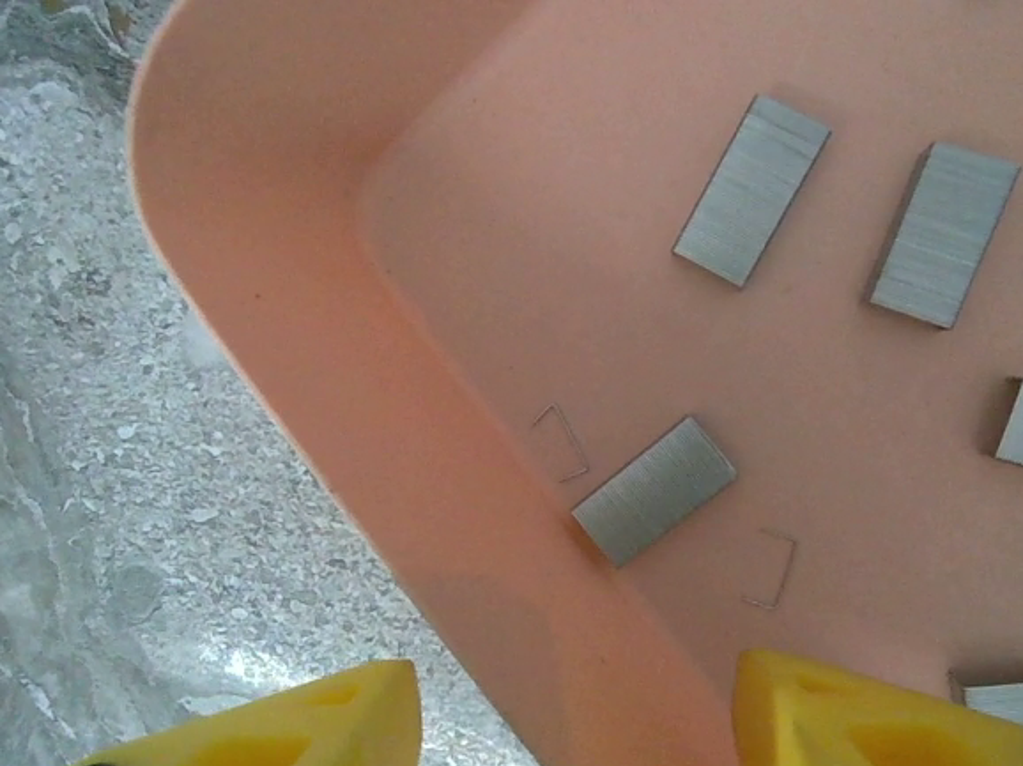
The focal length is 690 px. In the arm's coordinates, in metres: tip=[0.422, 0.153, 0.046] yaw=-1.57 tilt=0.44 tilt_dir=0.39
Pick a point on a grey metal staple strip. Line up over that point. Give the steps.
Grey metal staple strip: at (765, 167)
Spot straight below the gripper: (576, 686)
Error right in the image ~ 0.027 m
Error up in the image ~ 0.073 m
Image right, in the arm's axes = (cos(yaw), sin(yaw)) = (cos(-1.57), sin(-1.57)) = (0.001, -1.000)
Image up, in the arm's axes = (-sin(yaw), cos(yaw)) = (1.000, 0.001)
Move = error right * image right + error up * image up = 0.027 * (0.001, -1.000) + 0.073 * (1.000, 0.001) = (0.073, -0.027) m
New position = tip + move = (0.422, 0.153) + (0.073, -0.027) = (0.495, 0.126) m
Length of the move = sqrt(0.073**2 + (-0.027)**2) = 0.078 m
Lined up already (within 0.02 m)? 0.078 >= 0.02, so no
